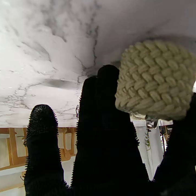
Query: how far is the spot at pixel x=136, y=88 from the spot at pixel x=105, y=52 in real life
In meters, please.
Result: ~0.032 meters
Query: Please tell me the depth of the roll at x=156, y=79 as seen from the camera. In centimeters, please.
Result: That's 6.8 centimeters.
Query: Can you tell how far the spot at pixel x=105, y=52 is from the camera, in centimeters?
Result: 9.0 centimeters, roughly.
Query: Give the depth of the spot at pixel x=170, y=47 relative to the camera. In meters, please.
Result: It's roughly 0.069 meters from the lens.
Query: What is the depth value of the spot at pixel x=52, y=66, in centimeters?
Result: The camera is 10.7 centimeters from the spot at pixel x=52, y=66.
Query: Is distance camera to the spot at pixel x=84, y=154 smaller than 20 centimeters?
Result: Yep.
